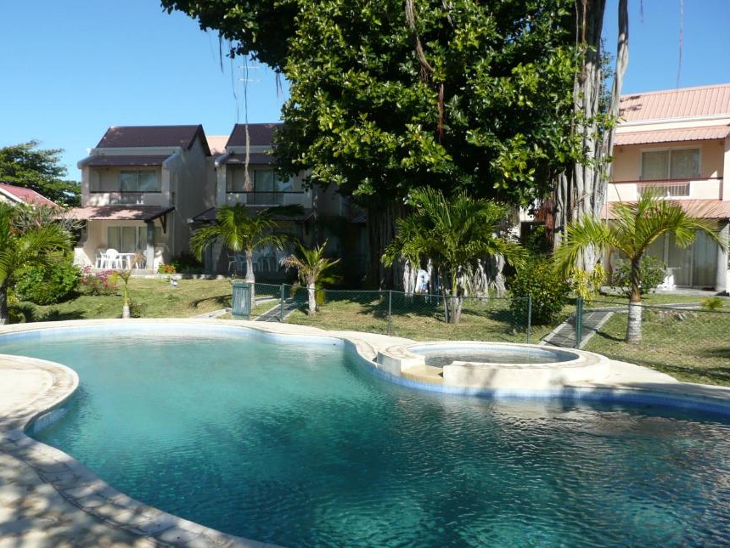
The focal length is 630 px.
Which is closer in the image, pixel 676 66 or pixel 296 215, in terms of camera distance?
pixel 676 66

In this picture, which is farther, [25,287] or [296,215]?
[296,215]

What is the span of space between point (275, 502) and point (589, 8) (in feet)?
63.3

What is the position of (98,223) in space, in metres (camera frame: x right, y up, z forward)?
(-13.42, 2.56, 31.75)

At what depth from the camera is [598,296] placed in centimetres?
2034

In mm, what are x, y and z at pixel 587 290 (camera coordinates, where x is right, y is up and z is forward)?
(5413, -418, 15529)

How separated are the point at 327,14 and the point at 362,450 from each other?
1369cm

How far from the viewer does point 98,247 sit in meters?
31.9

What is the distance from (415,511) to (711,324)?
490 inches

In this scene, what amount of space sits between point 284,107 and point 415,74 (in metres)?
6.13

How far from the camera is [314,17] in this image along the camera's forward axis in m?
17.5

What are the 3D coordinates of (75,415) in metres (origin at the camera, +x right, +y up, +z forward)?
(-4.02, -1.96, 8.66)

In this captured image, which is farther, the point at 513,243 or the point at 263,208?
the point at 263,208

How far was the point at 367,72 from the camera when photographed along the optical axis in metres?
17.1

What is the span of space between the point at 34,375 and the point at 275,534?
269 inches

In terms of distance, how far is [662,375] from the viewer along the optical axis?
35.4ft

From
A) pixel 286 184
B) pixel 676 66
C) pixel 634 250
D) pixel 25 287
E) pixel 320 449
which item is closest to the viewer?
pixel 320 449

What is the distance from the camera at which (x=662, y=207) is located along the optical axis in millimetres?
12985

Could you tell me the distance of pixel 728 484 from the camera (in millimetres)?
6386

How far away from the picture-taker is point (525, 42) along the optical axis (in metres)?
16.9

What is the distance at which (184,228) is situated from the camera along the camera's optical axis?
3334 cm

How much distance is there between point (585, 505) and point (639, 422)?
3.45 metres

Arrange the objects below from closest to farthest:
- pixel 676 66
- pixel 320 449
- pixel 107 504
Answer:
pixel 107 504 < pixel 320 449 < pixel 676 66
